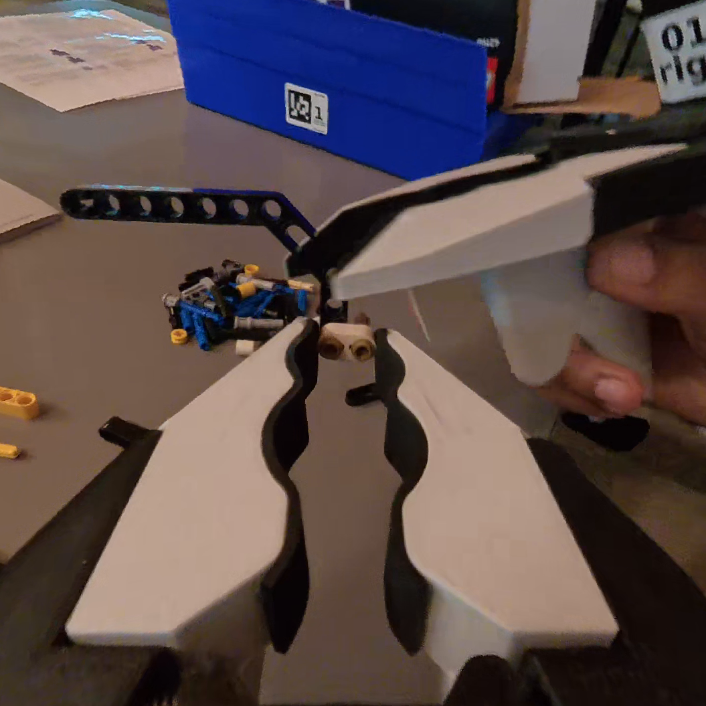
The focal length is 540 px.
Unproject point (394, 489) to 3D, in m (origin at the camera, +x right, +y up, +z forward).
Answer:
(0.016, -0.055, 0.212)

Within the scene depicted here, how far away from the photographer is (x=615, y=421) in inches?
9.72

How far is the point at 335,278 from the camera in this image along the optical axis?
12.8 cm

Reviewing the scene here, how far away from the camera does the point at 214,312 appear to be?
27.6 centimetres

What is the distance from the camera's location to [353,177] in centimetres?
42.7

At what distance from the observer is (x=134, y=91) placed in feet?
1.664

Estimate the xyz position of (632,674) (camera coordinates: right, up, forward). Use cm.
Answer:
(3.1, -3.6, 5.8)

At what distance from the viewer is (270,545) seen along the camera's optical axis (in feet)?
0.239

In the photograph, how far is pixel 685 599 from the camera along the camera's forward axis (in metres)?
0.066

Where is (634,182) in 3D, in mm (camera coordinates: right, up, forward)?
(68, 41, 133)

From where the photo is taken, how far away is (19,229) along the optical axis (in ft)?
1.033

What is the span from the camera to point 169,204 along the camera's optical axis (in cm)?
13.8
